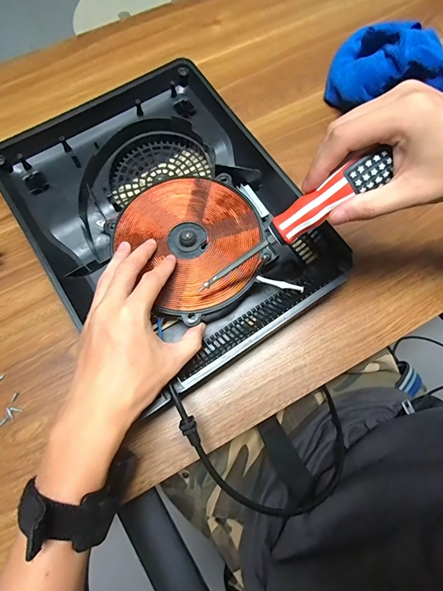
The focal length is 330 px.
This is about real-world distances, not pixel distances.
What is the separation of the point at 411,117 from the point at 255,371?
10.42 inches

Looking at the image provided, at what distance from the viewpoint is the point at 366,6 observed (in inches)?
20.91

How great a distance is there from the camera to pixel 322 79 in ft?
1.614

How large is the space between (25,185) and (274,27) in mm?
449

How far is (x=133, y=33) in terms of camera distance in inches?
20.31

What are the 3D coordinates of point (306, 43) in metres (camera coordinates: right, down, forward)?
(0.129, -0.382, 0.507)

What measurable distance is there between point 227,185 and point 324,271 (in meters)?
0.143

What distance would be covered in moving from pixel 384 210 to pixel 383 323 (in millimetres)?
185

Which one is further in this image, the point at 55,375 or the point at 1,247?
the point at 1,247

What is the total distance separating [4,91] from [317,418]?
63.2 centimetres

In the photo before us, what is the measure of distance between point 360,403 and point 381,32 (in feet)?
1.586

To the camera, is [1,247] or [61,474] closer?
[61,474]

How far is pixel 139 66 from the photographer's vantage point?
0.497m

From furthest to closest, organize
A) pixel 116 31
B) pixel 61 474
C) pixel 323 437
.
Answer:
1. pixel 116 31
2. pixel 323 437
3. pixel 61 474

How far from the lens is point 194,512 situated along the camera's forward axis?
0.490m

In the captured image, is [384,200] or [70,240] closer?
[384,200]

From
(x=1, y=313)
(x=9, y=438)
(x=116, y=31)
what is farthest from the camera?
(x=116, y=31)

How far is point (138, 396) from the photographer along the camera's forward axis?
263mm

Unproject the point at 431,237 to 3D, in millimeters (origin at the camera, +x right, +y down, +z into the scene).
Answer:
(264, -73, 419)

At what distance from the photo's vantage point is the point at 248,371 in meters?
0.369

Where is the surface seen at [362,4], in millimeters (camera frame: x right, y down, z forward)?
(225, -465, 533)

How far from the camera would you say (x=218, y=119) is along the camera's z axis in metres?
0.420

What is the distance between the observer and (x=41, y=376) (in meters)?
0.356
